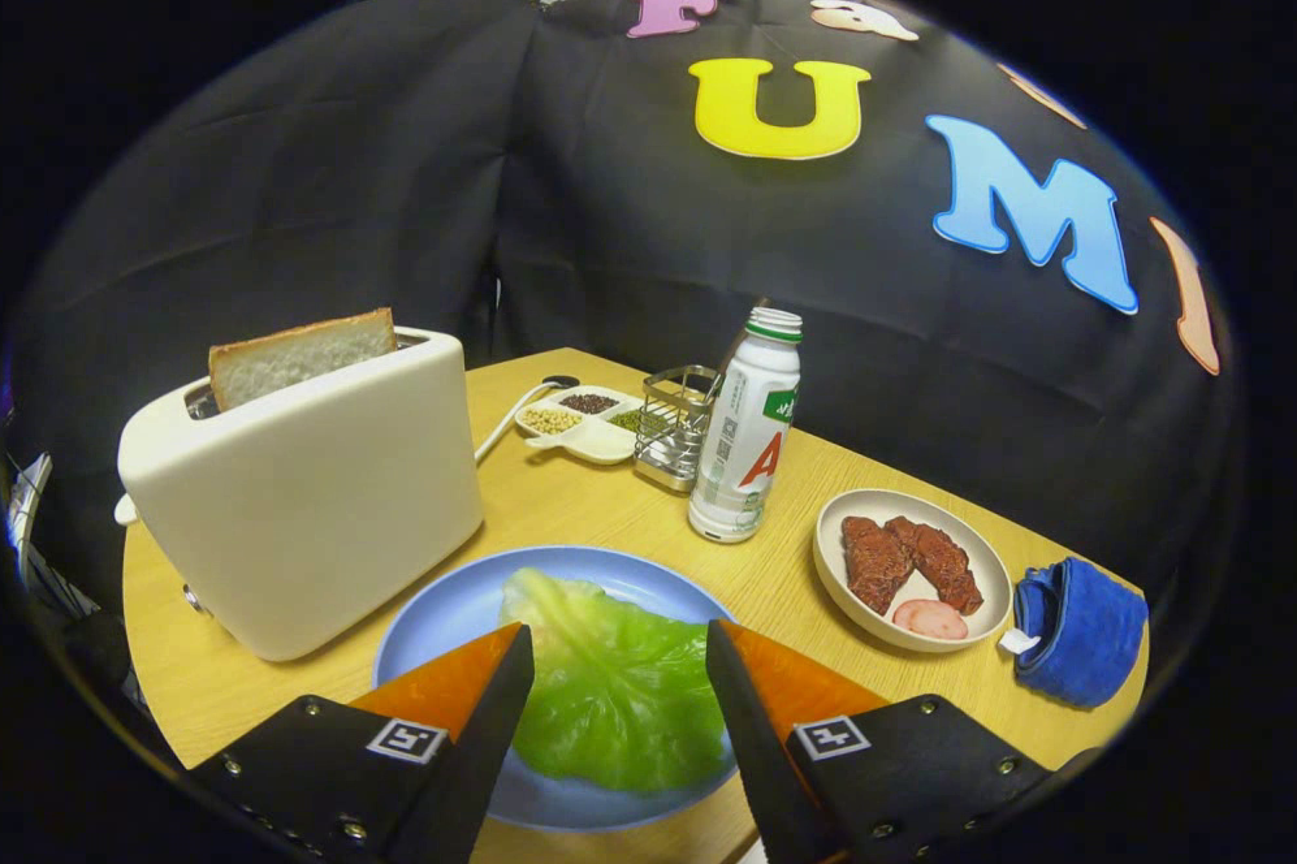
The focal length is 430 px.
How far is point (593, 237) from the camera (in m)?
0.707
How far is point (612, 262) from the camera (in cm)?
70.9
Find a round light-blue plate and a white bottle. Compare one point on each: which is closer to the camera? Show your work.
Round light-blue plate: pixel (446, 614), depth ≈ 25.0 cm
White bottle: pixel (753, 406), depth ≈ 28.9 cm
Compare the depths: 25.0 < 28.9
Closer: round light-blue plate
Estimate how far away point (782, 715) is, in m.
0.080
